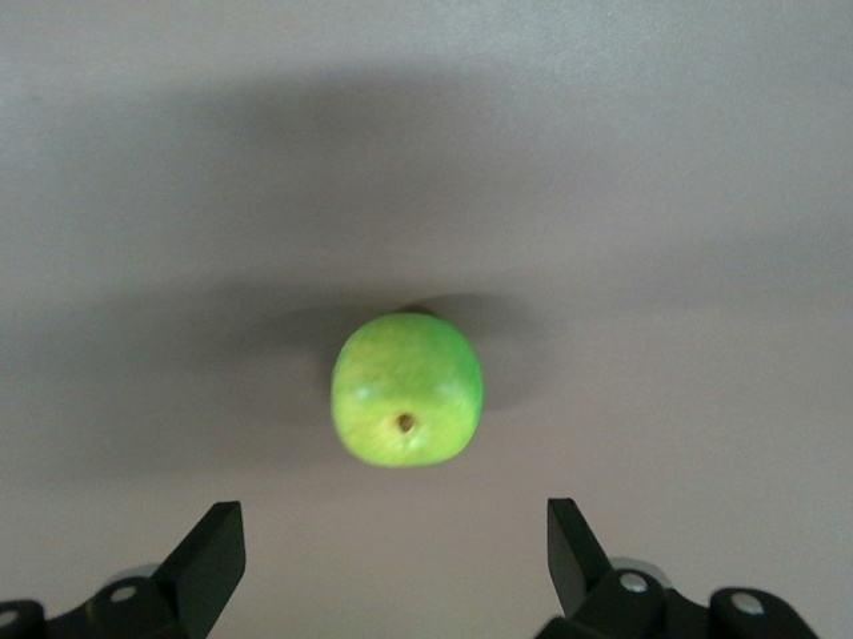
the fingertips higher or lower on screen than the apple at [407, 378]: Lower.
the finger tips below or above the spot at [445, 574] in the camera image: Above.
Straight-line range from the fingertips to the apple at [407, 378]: 83 mm.
